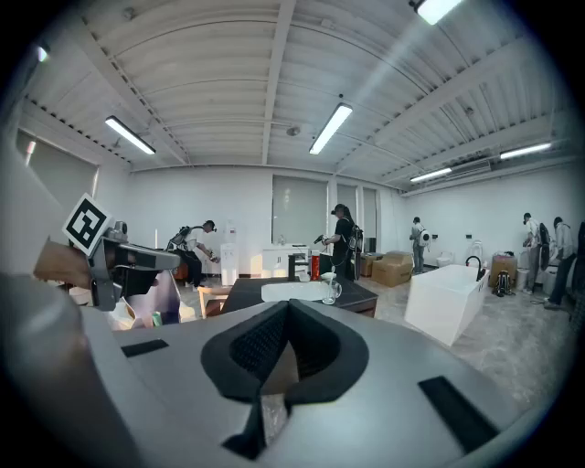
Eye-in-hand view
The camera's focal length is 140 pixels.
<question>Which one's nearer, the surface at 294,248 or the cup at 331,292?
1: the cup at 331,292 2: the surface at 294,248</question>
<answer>1</answer>
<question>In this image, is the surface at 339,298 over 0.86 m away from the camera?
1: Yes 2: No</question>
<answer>2</answer>
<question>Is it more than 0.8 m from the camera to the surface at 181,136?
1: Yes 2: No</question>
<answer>1</answer>
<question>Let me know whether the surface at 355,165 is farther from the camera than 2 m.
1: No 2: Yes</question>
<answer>2</answer>
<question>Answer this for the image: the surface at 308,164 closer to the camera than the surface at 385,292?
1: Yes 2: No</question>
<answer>2</answer>
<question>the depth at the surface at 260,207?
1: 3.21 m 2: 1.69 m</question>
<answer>1</answer>
